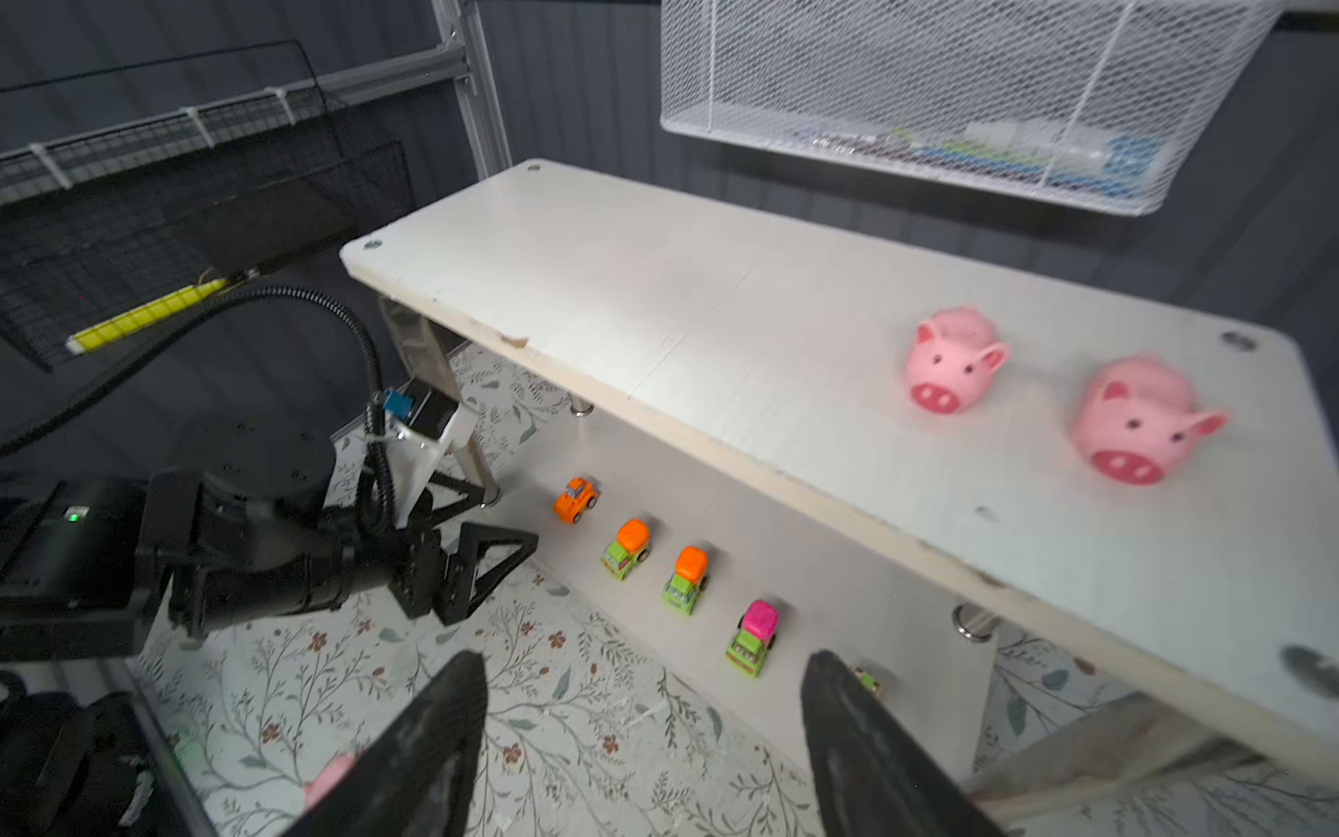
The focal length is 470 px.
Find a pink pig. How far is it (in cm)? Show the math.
Location: (1137, 431)
Edges: (1098, 469), (1181, 376)
Apparent span = √((1181 - 1098)² + (469 - 376)²) = 125 px
Actual span ≈ 4.1 cm
Distance from the camera = focal length · actual span / apparent span = 470 · 4.1 / 125 = 15.4 cm
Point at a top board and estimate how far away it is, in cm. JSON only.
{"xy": [727, 323], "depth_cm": 24.4}
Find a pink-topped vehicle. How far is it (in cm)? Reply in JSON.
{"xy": [755, 637], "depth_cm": 38.1}
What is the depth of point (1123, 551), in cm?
14.8
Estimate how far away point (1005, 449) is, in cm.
17.8
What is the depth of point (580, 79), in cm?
64.1
